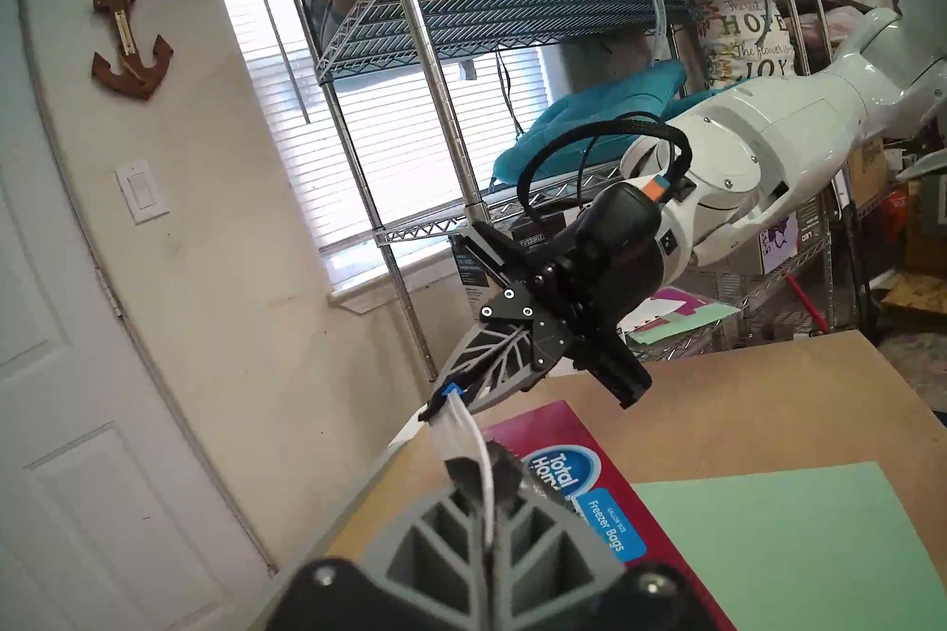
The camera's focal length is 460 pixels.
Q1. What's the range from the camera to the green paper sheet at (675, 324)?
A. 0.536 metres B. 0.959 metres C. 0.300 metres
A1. B.

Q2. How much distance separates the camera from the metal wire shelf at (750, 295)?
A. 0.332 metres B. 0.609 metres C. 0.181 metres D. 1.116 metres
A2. D.

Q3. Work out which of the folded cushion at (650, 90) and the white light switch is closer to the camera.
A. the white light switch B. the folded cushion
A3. A.

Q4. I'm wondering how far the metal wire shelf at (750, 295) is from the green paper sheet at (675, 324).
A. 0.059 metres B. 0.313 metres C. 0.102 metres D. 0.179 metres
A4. B.

